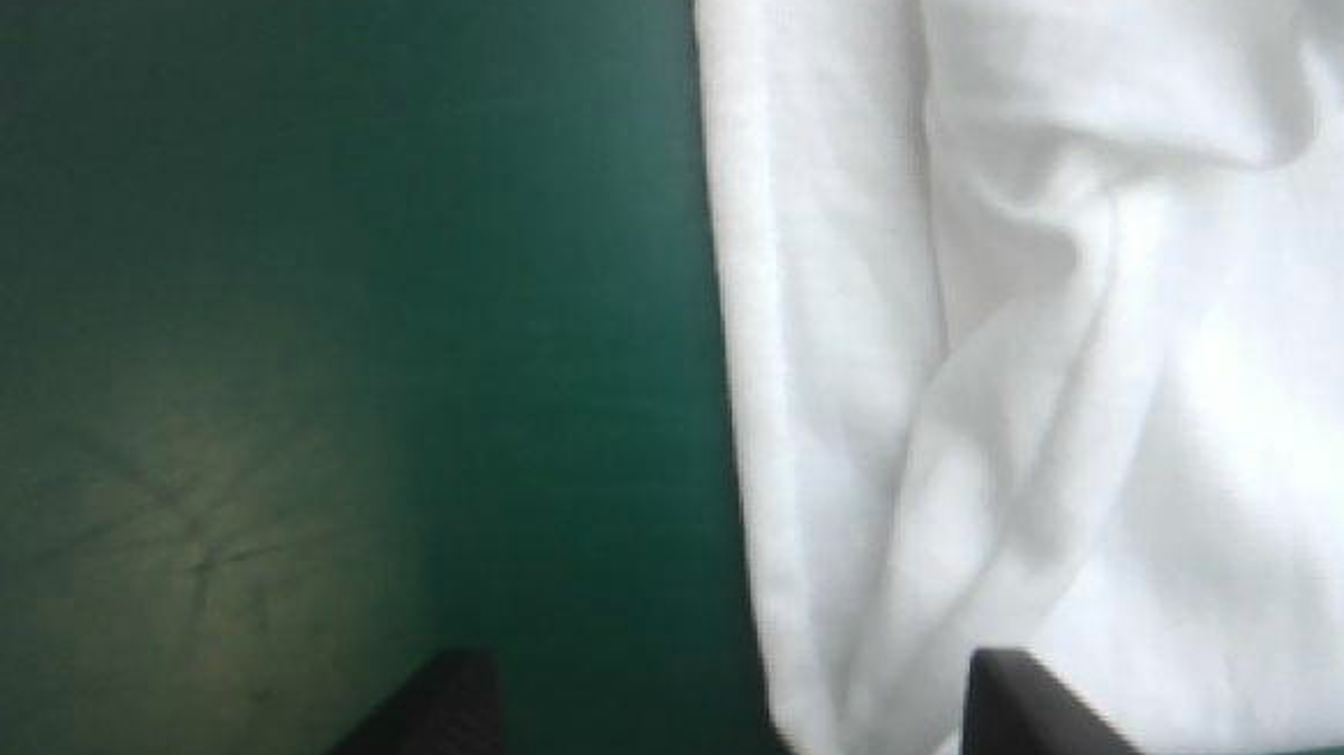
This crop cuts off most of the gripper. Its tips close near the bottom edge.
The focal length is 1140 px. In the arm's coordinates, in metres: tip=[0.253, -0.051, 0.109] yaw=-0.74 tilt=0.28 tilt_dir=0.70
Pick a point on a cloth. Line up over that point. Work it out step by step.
Cloth: at (1095, 220)
Going straight down, the gripper lands at: (734, 660)
Gap right in the picture ≈ 0.045 m
Gap up in the picture ≈ 0.055 m
Picture right, in the arm's axes = (cos(yaw), sin(yaw)) = (cos(-0.74), sin(-0.74)) = (0.738, -0.674)
Picture up, in the arm's axes = (-sin(yaw), cos(yaw)) = (0.674, 0.738)
Move = gap right × picture right + gap up × picture up = 0.045 × (0.738, -0.674) + 0.055 × (0.674, 0.738) = (0.070, 0.010) m
Target = tip + move = (0.253, -0.051) + (0.070, 0.010) = (0.323, -0.041) m
Distance to move = √(0.070² + 0.010²) = 0.071 m
Already lined up (within 0.02 m)? 0.071 ≥ 0.02, so no
